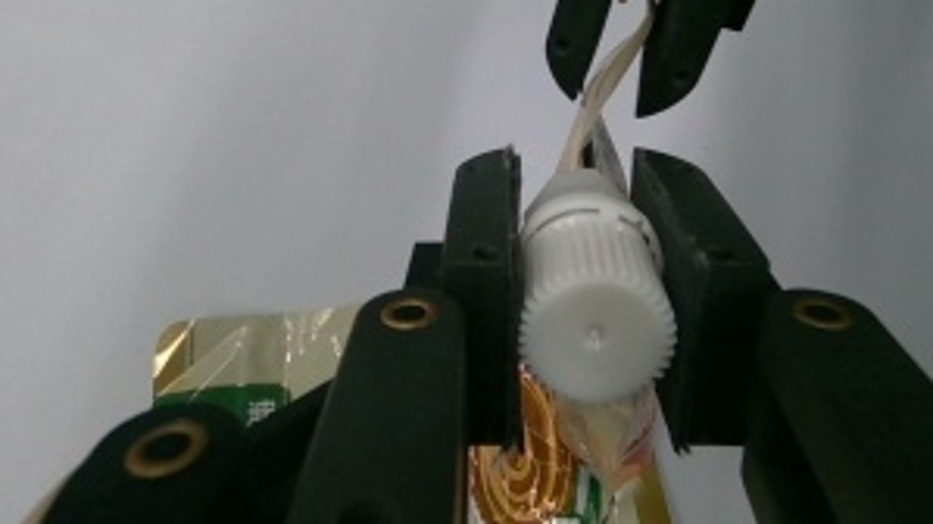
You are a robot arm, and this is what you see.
How much jaw opening does the white ribbed cap require, in meters? 0.016
Compute the depth of the white ribbed cap in camera coordinates. Give it in meters. 0.082
